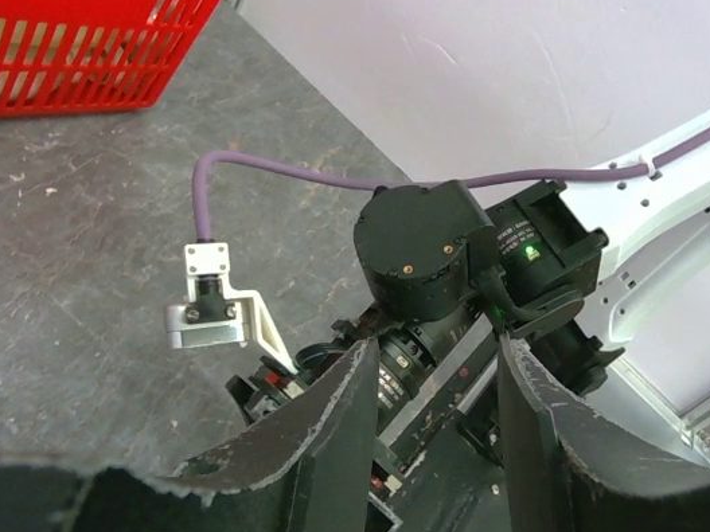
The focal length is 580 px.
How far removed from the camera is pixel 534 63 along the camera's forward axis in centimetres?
80.2

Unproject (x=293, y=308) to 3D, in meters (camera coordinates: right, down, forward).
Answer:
(-0.056, 0.041, 0.574)

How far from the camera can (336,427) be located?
0.093 m

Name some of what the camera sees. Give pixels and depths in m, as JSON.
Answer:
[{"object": "red basket", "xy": [27, 38], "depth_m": 0.491}]

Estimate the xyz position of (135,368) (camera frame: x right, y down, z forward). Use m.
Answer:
(-0.157, 0.075, 0.448)

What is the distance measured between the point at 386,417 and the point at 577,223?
163 mm

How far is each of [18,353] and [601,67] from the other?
0.729 m

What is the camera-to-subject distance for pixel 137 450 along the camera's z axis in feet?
1.333

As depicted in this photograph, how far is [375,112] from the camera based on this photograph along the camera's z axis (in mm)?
954

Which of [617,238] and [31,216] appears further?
[31,216]

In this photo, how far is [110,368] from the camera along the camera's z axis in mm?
439

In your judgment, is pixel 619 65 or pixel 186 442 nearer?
pixel 186 442

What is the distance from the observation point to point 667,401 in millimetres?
825

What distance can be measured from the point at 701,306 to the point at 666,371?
11.6 centimetres

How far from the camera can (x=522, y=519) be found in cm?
9.5

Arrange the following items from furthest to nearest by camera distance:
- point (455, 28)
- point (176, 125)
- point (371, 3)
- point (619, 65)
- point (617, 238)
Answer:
1. point (371, 3)
2. point (455, 28)
3. point (619, 65)
4. point (176, 125)
5. point (617, 238)

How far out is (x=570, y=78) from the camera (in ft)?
2.560
